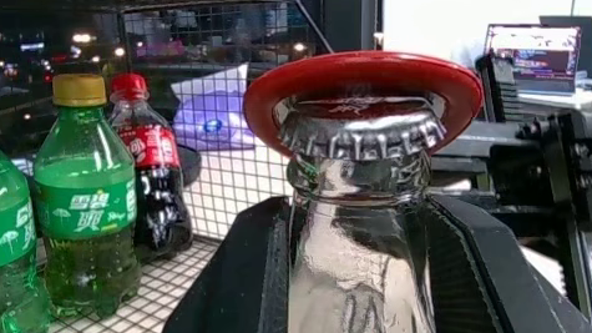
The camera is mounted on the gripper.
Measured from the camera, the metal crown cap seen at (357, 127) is 0.080 m away.
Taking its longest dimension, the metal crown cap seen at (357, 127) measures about 0.029 m.
